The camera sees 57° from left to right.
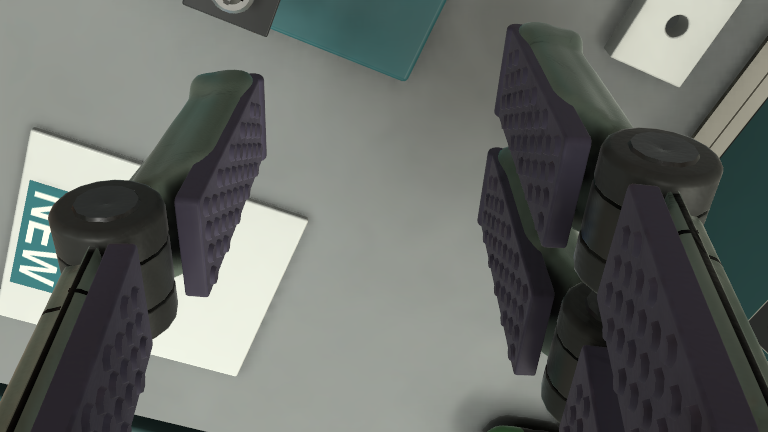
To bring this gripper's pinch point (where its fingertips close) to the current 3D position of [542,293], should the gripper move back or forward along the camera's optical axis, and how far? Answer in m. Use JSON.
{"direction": "back", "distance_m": 0.022}

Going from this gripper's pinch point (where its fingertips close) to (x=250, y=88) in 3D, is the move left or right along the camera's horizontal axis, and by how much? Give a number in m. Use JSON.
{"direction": "left", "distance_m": 0.024}

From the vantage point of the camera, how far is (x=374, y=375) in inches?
12.55

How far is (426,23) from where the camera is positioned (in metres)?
0.223

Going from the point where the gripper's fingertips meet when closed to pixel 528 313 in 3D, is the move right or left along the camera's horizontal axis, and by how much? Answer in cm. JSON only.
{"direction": "right", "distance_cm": 2.4}

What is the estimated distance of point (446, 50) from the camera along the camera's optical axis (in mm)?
234

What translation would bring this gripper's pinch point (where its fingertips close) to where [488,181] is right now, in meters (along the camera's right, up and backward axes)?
(0.023, -0.002, -0.014)

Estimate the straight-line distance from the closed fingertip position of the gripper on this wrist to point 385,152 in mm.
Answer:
125

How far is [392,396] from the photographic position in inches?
12.88

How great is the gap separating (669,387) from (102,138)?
0.226 metres

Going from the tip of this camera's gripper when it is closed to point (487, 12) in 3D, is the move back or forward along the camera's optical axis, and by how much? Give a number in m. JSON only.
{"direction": "forward", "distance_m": 0.097}

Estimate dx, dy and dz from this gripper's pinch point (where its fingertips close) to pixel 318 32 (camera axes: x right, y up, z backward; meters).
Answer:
(-0.019, 0.048, -0.093)

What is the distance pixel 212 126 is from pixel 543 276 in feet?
0.193

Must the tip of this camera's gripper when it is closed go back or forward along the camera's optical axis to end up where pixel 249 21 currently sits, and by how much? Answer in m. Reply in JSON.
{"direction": "forward", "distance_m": 0.048}

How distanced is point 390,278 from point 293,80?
0.092 meters

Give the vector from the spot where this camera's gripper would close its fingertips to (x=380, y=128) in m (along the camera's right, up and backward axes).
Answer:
(0.000, 0.021, -0.119)

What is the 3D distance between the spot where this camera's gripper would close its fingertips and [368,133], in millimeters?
122

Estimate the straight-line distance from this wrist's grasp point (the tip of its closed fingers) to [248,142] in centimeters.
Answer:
2.4

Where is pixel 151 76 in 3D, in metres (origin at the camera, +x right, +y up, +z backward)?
(-0.077, 0.046, -0.235)

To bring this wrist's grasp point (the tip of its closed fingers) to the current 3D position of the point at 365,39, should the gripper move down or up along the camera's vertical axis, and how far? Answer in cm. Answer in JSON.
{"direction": "up", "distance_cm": 4.6}
